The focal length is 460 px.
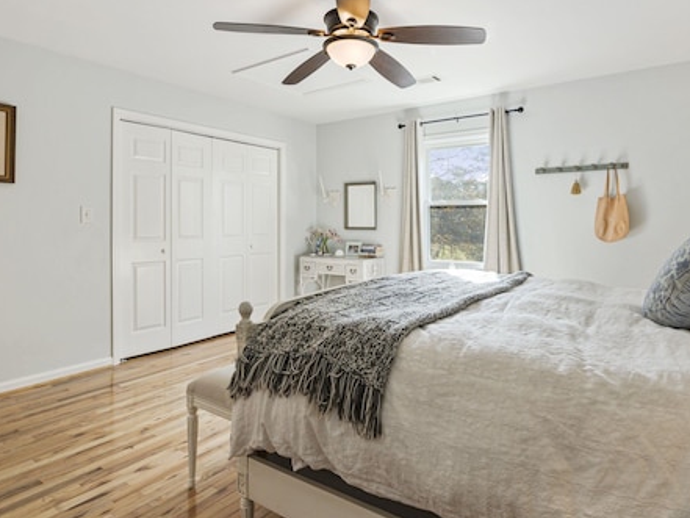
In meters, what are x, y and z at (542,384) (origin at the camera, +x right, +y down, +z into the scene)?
(0.49, 0.31, 1.11)

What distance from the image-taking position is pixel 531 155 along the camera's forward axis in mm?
4221

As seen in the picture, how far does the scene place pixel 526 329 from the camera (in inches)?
58.1

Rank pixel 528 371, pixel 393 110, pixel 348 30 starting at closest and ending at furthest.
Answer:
pixel 528 371 < pixel 348 30 < pixel 393 110

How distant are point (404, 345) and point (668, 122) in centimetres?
350

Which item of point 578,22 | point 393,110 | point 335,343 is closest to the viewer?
point 335,343

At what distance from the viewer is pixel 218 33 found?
10.3 feet

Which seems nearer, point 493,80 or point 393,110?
point 493,80

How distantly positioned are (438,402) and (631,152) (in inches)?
138

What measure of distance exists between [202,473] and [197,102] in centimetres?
345

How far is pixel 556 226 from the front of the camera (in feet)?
13.5

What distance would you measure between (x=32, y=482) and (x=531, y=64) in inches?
160

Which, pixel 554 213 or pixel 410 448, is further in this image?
pixel 554 213

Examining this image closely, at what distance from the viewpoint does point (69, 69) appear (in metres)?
3.61

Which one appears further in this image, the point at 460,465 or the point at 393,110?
the point at 393,110

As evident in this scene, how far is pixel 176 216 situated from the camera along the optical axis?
14.3ft

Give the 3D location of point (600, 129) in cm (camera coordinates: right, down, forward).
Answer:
(218, -110, 385)

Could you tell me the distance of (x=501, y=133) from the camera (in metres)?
4.30

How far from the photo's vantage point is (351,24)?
2.34 meters

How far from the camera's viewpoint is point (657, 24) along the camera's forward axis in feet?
9.29

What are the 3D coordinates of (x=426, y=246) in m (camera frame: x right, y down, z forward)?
(0.89, -0.13, 4.97)

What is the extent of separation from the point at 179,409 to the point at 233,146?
286 centimetres

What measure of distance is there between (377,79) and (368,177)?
148 centimetres
